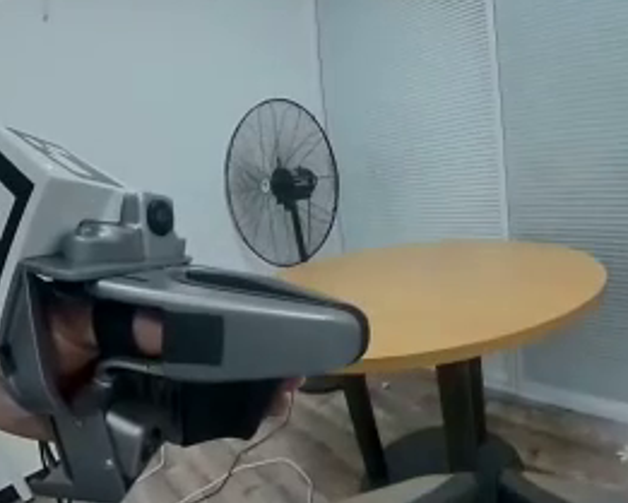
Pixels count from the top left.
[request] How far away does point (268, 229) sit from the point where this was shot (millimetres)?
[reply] About 1936 millimeters
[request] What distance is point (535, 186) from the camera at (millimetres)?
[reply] About 1139 millimeters
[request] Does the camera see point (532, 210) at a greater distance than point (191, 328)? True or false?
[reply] True
